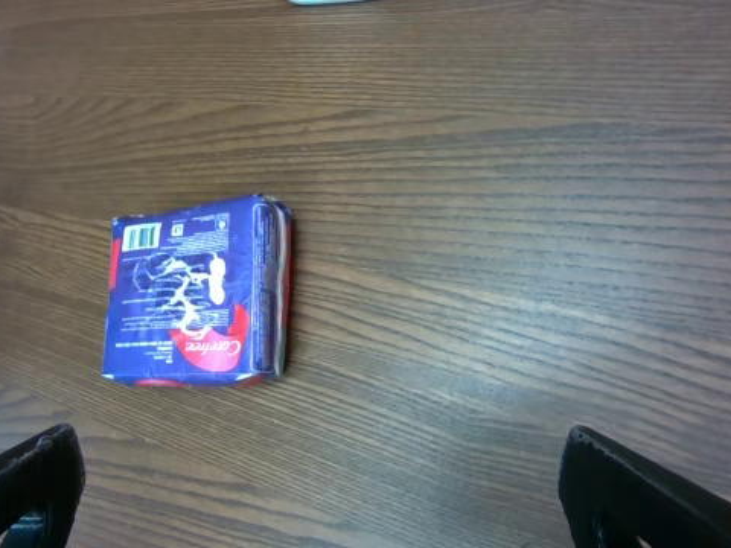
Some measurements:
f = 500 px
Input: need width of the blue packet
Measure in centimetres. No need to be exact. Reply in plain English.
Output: The blue packet is approximately 13 centimeters in width.
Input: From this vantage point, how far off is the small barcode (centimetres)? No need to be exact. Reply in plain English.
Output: The small barcode has a depth from the camera of 35 centimeters.
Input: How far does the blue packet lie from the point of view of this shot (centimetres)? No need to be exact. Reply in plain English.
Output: Seen from the camera, the blue packet lies at a depth of 32 centimeters.
